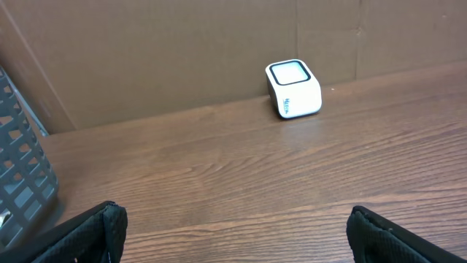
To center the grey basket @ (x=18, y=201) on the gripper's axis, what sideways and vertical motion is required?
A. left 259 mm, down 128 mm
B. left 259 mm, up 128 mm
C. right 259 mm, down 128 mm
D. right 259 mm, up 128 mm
A.

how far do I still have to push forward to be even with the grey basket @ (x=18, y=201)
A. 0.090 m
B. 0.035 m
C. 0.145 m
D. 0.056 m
C.

